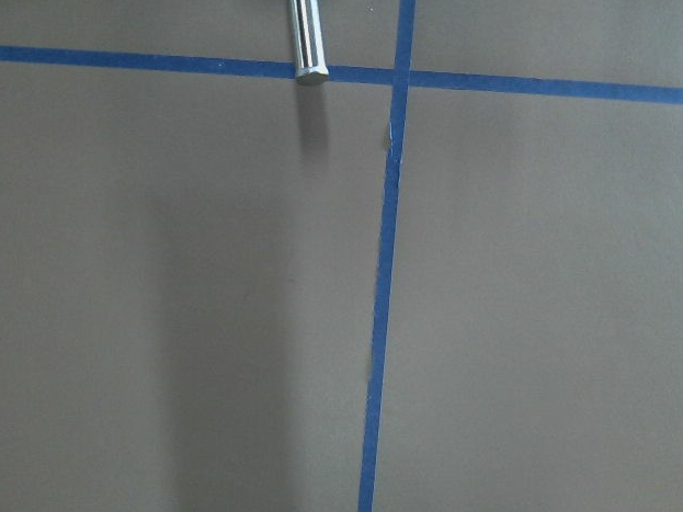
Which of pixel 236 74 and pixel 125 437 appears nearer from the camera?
pixel 236 74

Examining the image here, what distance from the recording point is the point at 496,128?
0.328 metres

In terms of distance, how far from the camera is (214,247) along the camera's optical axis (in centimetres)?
34.2

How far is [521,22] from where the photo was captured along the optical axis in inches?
12.65

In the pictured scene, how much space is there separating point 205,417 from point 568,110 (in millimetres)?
318

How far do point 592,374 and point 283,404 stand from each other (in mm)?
211

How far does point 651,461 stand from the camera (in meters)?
0.345

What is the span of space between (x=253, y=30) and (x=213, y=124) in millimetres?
66

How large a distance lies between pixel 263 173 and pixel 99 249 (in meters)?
0.125

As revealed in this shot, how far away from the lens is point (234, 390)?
13.82 inches

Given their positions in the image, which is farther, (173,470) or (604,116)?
(173,470)

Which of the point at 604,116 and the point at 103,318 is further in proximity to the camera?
the point at 103,318

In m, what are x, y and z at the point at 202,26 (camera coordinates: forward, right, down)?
(0.328, -0.090, -0.149)

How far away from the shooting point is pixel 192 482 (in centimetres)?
35.8

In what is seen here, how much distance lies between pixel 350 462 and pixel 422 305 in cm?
12.1

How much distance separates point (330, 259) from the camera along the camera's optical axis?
34.0cm

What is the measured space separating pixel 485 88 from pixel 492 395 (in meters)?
0.204

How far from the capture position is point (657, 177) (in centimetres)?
32.7

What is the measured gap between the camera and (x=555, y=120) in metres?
0.326

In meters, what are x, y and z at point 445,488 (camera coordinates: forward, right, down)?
(0.352, 0.072, 0.162)

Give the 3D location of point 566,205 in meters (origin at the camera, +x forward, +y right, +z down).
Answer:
(0.331, 0.147, -0.033)
